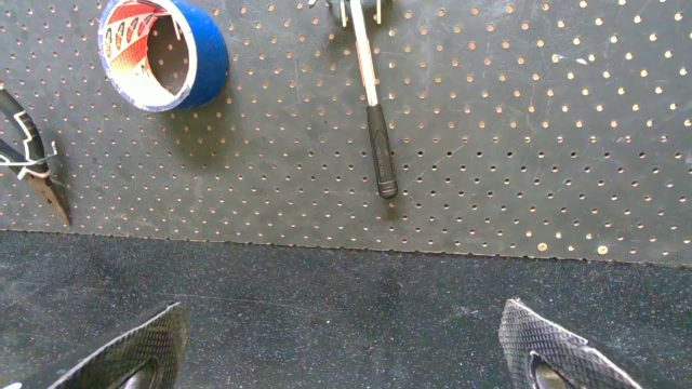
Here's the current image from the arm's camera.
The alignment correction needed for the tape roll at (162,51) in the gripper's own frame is 17 cm left and 4 cm up.
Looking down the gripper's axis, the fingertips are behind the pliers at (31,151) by 27 cm.
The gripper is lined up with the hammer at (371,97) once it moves 2 cm right and 1 cm up.
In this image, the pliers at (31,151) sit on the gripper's left.
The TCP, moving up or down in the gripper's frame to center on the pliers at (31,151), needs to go 6 cm down.
